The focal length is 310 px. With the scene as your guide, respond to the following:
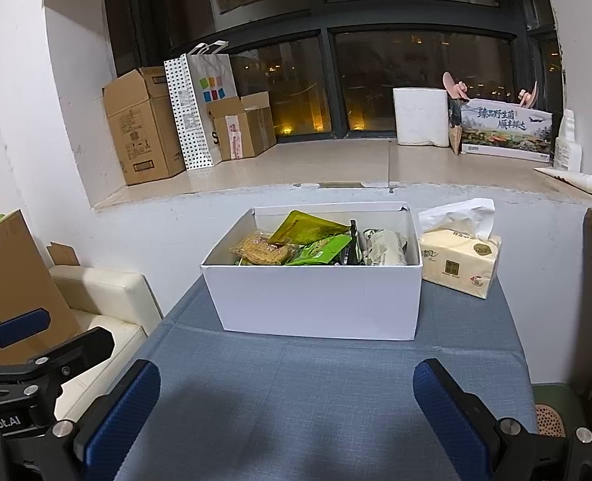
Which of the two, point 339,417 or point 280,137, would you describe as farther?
point 280,137

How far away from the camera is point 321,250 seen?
1.447 ft

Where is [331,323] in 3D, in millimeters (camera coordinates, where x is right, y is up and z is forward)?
(47, -107, 388)

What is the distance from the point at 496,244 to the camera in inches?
16.29

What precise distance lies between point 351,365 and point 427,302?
167mm

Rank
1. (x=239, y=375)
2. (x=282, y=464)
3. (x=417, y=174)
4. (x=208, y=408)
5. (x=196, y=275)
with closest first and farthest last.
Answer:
(x=282, y=464), (x=208, y=408), (x=239, y=375), (x=417, y=174), (x=196, y=275)

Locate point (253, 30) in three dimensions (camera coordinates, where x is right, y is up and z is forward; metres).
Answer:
(-0.146, 0.788, 0.942)

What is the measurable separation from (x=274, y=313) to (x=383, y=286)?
150mm

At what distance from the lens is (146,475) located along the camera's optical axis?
0.235 metres

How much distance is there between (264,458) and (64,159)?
1040 mm

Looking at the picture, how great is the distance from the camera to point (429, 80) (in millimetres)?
892

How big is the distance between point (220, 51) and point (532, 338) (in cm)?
139.3

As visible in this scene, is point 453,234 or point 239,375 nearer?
point 239,375

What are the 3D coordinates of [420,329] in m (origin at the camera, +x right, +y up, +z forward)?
(0.175, -0.120, 0.391)

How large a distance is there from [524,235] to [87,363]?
71.1cm

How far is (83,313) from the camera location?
3.202ft

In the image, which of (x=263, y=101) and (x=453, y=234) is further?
(x=263, y=101)

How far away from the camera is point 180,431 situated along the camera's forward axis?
0.954 feet

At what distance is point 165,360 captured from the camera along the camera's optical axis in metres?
0.400

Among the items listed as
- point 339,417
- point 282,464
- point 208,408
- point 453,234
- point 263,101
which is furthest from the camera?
point 263,101

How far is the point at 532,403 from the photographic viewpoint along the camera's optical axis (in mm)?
243

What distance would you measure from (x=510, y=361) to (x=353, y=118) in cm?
95.9

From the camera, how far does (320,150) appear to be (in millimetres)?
911
